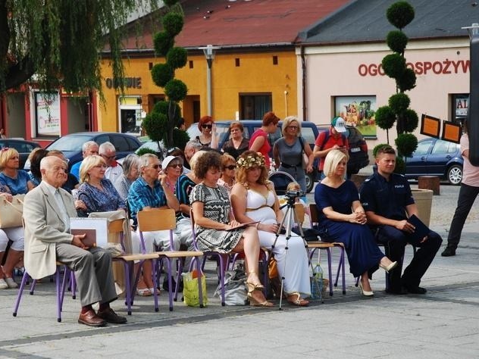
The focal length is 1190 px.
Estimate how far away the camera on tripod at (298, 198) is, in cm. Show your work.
Endpoints: (285, 199), (307, 203)
True size ≈ 21.1 cm
Apparent size = sqrt((307 - 285)^2 + (203 - 199)^2) = 22 px
Distance from the camera = focal length * true size / apparent size = 1190 * 21.1 / 22 = 1141.3 cm
